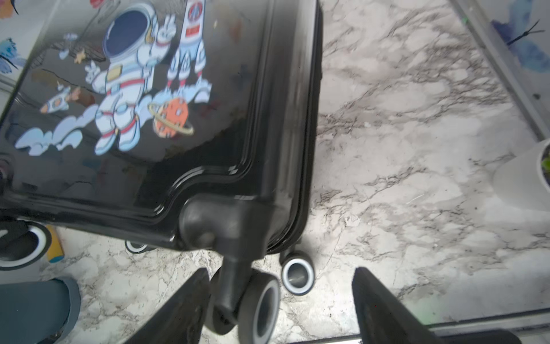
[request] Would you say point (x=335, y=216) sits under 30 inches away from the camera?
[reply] Yes.
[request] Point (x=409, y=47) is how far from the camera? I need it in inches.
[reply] 14.8 inches.
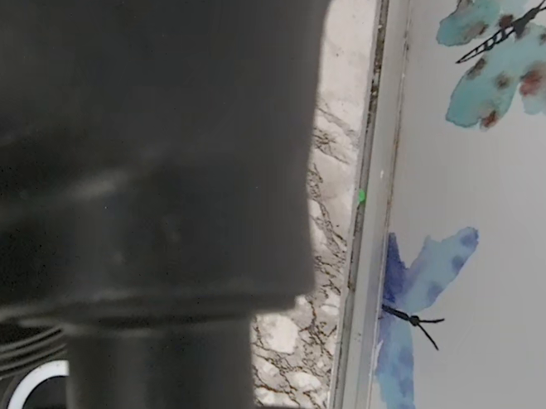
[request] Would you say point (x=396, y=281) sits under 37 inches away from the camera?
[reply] Yes.
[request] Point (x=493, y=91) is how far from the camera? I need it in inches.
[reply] 17.5 inches.
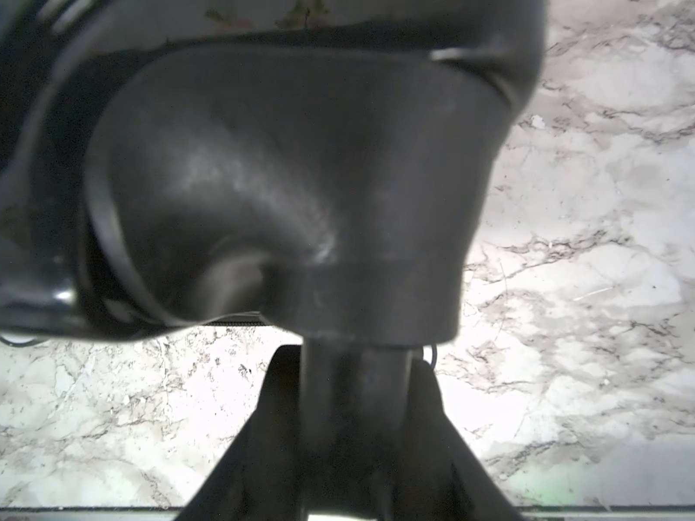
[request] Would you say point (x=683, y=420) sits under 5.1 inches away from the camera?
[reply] No.
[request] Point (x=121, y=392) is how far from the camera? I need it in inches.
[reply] 11.2 inches.
